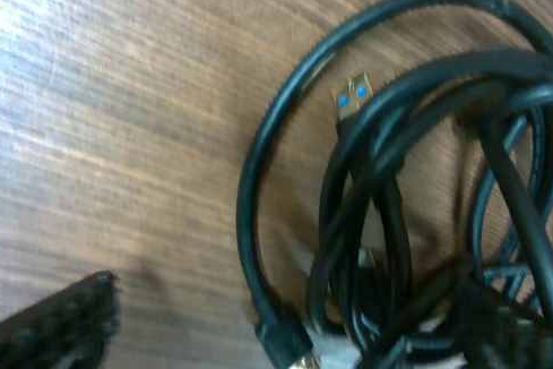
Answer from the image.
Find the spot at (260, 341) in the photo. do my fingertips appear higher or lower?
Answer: higher
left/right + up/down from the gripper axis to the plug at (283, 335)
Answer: left by 2 millimeters, down by 33 millimeters
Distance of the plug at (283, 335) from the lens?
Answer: 123 millimeters
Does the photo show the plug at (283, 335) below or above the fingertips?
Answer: below
